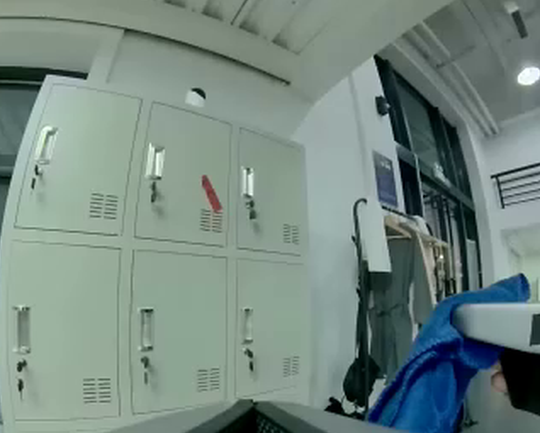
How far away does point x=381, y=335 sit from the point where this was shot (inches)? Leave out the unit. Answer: 54.5
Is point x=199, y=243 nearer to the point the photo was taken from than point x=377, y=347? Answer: yes
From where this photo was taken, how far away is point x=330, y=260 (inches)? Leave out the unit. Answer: 60.1
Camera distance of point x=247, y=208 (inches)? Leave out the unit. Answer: 31.4
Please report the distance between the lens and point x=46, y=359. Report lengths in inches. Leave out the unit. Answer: 14.9
